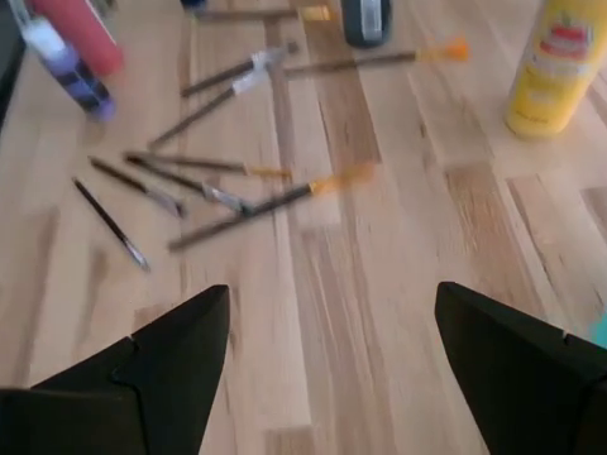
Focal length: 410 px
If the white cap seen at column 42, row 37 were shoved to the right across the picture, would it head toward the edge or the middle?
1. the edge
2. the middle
2
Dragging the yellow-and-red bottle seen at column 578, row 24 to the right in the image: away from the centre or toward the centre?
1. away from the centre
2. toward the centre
1
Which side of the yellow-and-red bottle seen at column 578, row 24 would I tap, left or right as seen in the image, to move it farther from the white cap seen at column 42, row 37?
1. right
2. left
2
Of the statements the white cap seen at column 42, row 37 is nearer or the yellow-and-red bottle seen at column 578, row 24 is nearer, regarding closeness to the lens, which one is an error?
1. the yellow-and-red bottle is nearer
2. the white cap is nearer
2
